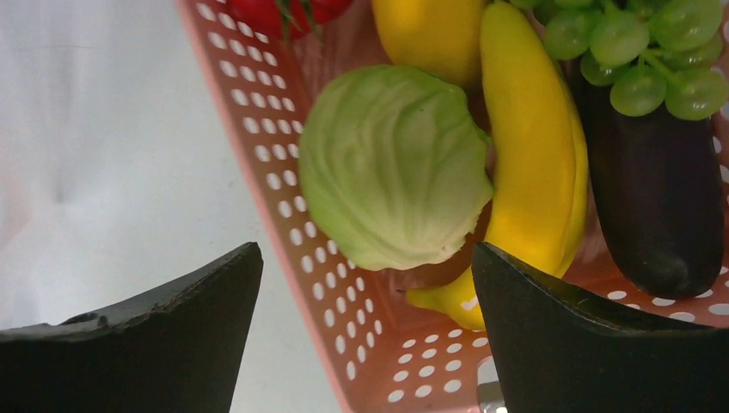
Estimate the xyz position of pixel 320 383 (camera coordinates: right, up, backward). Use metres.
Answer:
(-0.036, -0.132, -0.278)

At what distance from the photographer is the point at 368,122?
0.471 feet

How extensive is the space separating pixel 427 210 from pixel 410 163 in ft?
0.067

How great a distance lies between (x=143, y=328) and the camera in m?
0.071

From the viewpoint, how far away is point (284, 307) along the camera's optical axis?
0.276 metres

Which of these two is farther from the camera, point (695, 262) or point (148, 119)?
point (148, 119)

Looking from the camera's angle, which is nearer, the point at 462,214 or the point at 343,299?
the point at 462,214

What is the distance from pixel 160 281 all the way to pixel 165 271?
0.038ft

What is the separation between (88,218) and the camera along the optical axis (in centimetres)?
31.6

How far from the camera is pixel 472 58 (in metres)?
0.175

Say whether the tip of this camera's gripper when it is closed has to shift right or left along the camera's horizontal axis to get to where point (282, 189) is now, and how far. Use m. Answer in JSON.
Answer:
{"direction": "left", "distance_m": 0.042}

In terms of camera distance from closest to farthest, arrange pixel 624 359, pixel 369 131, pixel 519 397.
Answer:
pixel 624 359 → pixel 519 397 → pixel 369 131

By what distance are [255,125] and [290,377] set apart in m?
0.199

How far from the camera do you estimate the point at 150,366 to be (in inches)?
2.90

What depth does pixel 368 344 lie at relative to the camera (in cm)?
21.0

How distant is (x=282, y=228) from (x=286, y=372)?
16.1 centimetres

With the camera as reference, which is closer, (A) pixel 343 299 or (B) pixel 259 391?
(A) pixel 343 299

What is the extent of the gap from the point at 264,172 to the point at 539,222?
127 millimetres

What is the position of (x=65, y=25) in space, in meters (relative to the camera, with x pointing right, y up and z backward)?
(-0.240, 0.145, -0.291)

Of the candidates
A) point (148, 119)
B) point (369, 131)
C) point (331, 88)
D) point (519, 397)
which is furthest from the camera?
point (148, 119)

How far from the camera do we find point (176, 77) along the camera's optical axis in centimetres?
27.0

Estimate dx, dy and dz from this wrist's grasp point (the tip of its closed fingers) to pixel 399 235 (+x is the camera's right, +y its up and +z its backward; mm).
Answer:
(14, 6, -6)

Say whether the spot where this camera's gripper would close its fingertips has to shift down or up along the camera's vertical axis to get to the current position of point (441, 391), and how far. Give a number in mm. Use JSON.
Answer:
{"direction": "down", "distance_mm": 70}

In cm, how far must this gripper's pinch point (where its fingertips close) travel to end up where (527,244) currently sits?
6.9

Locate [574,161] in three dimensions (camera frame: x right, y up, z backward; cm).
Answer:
(8.8, 2.0, -15.6)

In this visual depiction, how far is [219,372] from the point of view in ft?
0.353

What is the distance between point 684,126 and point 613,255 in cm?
6.5
